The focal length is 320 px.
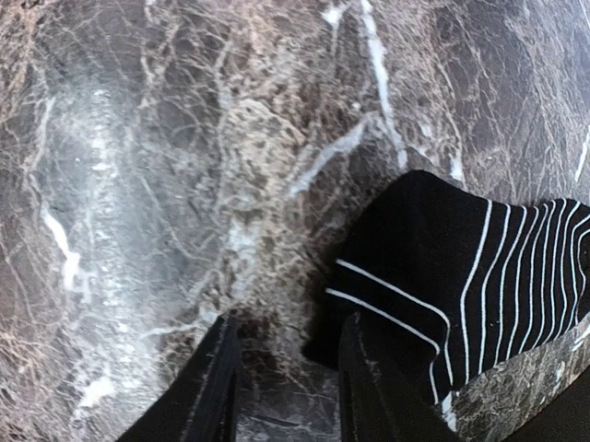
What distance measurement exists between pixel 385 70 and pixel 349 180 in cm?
4.2

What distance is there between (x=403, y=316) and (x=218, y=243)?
0.215 ft

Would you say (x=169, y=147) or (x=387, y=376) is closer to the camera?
(x=387, y=376)

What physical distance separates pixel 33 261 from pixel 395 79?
135 millimetres

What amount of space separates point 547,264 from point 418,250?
0.089 metres

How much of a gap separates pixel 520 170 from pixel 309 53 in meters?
0.105

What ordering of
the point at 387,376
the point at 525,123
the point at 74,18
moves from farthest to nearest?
1. the point at 525,123
2. the point at 74,18
3. the point at 387,376

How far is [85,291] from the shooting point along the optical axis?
8.2 centimetres

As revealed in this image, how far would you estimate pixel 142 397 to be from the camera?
0.287ft

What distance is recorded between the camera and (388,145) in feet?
0.325

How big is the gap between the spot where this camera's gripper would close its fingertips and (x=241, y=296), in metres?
0.020

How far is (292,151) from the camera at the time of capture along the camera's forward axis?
93mm

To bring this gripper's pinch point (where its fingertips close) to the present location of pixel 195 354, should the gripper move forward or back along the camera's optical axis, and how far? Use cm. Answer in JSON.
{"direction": "back", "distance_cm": 2.0}

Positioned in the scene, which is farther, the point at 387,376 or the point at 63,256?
the point at 63,256

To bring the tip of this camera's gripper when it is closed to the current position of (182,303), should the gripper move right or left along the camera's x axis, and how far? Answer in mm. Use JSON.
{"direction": "left", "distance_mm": 32}

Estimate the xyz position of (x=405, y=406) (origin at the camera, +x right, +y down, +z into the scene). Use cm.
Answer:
(2.0, 3.1, 4.4)

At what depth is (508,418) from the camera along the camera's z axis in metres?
0.127

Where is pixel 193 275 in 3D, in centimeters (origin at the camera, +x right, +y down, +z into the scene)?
(-2.7, 1.6, 8.9)

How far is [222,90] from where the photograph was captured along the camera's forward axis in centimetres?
8.7

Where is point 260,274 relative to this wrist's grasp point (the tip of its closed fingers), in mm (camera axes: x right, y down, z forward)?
(-9, -14, 13)

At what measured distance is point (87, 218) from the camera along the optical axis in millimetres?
81

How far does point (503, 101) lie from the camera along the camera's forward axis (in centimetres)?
11.0

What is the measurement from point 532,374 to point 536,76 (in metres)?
0.163

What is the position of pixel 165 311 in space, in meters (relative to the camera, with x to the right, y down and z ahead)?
(-0.036, 0.027, 0.088)

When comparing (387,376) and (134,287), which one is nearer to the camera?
(387,376)

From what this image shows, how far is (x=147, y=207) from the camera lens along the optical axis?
0.279 feet

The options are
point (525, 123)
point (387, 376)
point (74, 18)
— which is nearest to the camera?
point (387, 376)
